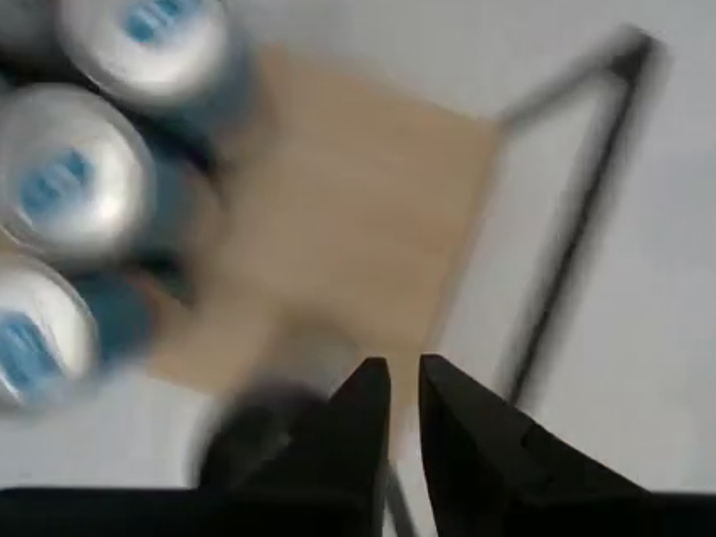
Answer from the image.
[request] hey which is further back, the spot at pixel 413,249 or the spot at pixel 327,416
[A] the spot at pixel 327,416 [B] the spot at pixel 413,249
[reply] B
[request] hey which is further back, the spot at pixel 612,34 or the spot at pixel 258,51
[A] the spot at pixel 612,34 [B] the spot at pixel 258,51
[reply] A
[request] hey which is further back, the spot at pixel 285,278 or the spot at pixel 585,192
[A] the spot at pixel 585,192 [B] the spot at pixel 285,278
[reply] A
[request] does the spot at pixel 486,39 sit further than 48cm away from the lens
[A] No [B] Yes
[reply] A
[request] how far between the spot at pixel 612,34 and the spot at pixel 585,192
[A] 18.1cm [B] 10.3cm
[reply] B
